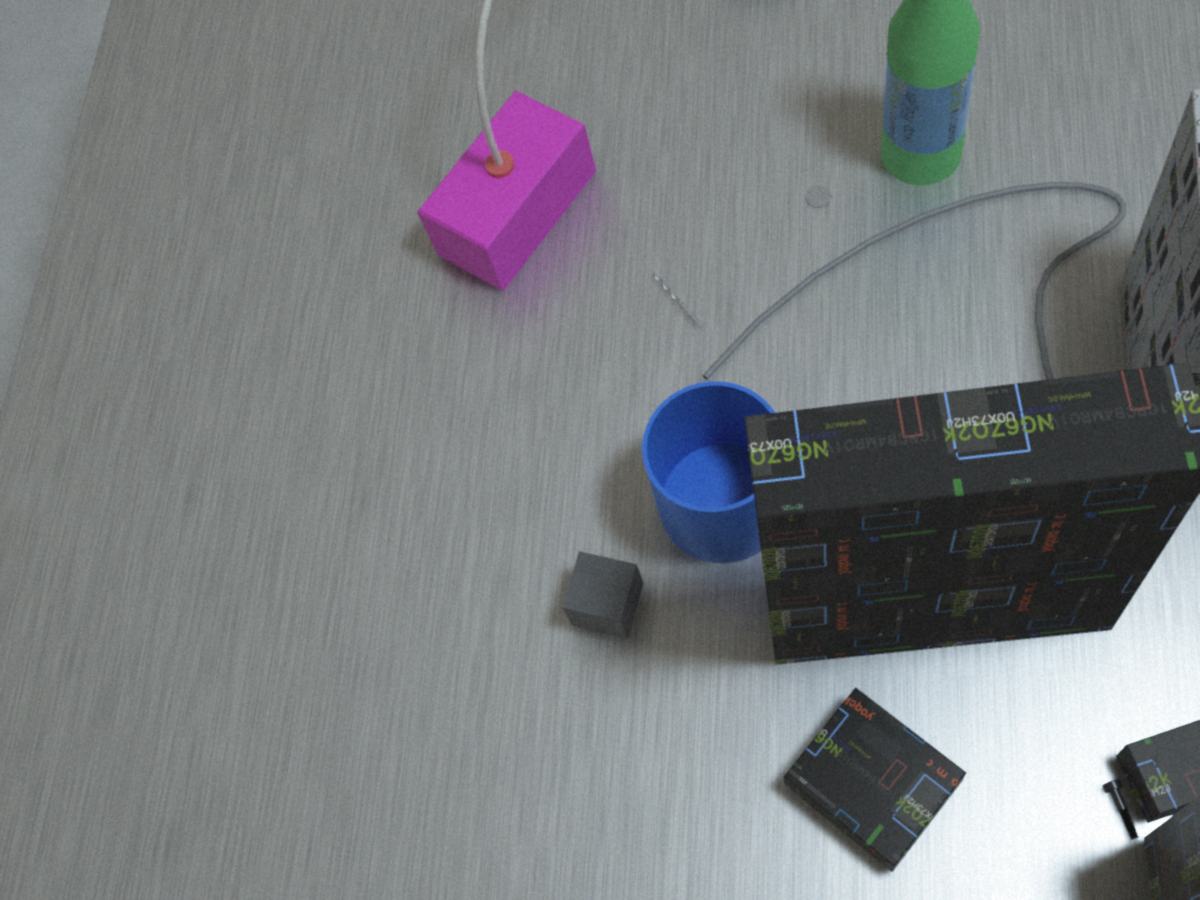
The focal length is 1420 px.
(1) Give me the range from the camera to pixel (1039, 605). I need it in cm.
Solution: 84.8
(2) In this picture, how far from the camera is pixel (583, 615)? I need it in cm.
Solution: 93.1
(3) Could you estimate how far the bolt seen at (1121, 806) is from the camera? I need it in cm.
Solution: 85.8
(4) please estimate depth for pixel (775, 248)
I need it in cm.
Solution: 105.7
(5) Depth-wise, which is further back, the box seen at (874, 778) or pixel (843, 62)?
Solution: pixel (843, 62)
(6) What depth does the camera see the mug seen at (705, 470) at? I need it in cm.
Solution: 99.0
